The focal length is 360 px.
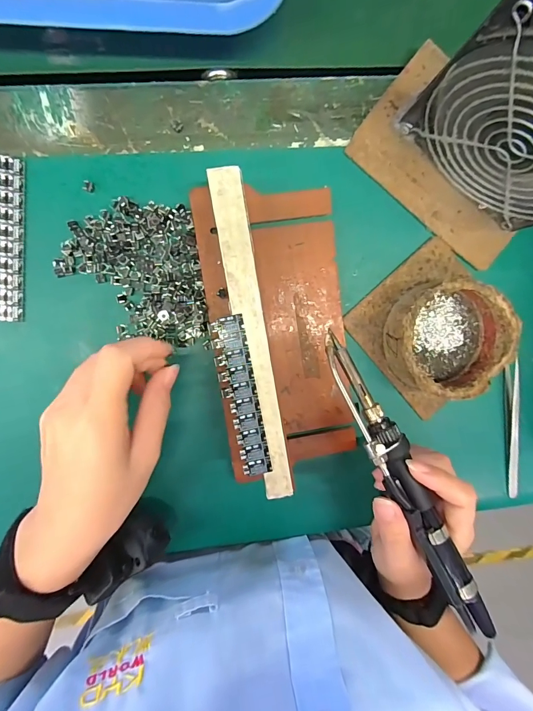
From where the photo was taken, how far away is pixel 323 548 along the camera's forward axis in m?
0.292

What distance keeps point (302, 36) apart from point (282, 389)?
26.3cm

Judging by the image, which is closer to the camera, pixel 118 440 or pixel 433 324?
pixel 118 440

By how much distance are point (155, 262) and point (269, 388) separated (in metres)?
0.121

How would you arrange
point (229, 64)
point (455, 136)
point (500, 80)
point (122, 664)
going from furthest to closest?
point (229, 64)
point (455, 136)
point (122, 664)
point (500, 80)

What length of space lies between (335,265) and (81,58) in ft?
0.746

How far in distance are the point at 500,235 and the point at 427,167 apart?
78 mm

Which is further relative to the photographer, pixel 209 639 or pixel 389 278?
pixel 389 278

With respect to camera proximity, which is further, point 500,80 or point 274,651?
point 274,651

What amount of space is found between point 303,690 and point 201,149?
343mm

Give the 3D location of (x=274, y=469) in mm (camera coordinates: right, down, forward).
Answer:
(5, 79, 250)

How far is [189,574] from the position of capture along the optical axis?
0.260 metres

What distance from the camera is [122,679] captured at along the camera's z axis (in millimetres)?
198

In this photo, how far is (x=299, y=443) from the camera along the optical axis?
284 mm

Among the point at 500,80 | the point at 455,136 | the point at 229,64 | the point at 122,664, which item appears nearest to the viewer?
the point at 500,80

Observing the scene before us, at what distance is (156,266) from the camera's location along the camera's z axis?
25.8cm

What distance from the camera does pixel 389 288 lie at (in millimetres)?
279

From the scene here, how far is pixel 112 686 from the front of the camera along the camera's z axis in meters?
0.197

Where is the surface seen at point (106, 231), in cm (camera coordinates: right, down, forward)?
(-11.1, -8.6, 25.1)

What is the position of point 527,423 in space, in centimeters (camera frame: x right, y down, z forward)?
(22.0, 5.7, 30.5)

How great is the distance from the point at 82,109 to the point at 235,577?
1.110 feet

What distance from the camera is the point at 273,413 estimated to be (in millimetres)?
246

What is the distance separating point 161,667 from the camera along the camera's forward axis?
0.199 meters
